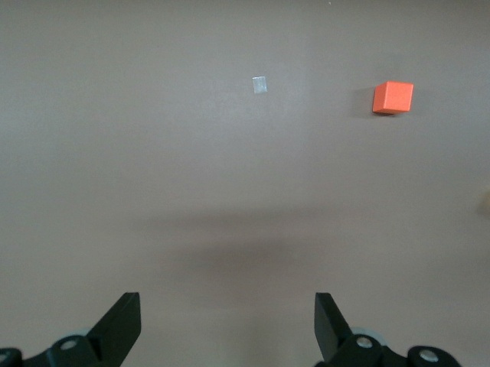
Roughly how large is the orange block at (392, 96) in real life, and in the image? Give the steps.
Physical span ≈ 6.3 cm
Edges: (375, 95), (411, 99)
Span in the image = sqrt((411 - 375)^2 + (99 - 95)^2) = 36 px
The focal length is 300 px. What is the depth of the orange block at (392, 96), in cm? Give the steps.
Distance from the camera = focal length * physical span / span in the image = 300 * 6.3 / 36 = 52.5 cm
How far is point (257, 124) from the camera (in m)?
0.58
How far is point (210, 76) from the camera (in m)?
0.56
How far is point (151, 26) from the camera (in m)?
0.55
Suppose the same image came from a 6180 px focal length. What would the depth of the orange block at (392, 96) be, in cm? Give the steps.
Distance from the camera = focal length * physical span / span in the image = 6180 * 6.3 / 36 = 1081.5 cm
